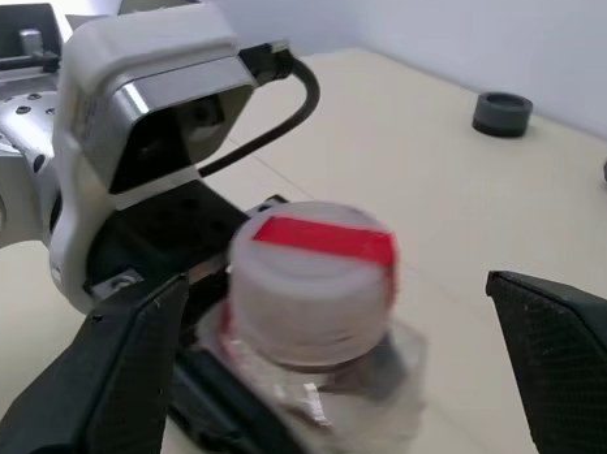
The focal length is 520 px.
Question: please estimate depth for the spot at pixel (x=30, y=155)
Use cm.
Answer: 20.0 cm.

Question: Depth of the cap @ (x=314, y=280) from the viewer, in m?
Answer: 0.108 m.

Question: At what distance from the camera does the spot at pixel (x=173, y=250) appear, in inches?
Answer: 6.4 in.

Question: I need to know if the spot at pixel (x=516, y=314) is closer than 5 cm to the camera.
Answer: No.

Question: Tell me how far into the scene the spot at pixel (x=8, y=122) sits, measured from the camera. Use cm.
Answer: 21.0 cm.

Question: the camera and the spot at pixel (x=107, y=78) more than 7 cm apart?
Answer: Yes.

